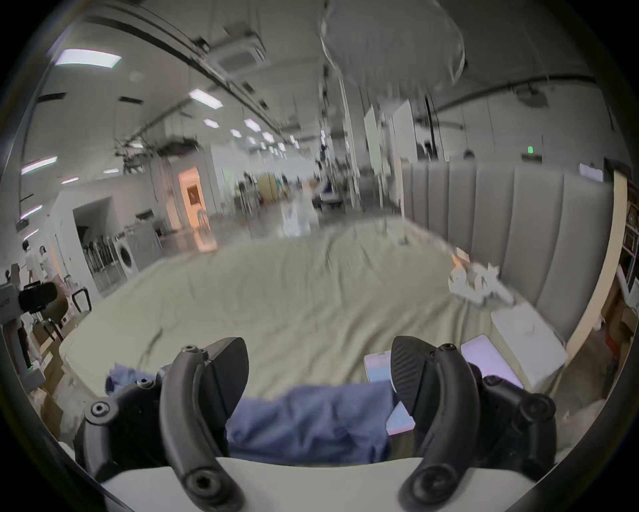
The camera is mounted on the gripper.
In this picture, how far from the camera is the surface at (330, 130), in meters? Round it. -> 6.1 m
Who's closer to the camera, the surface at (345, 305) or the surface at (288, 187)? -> the surface at (345, 305)
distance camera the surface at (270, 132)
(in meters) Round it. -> 6.2 m
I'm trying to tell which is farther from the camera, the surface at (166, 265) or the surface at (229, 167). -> the surface at (229, 167)
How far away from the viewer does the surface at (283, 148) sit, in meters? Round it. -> 6.5 m
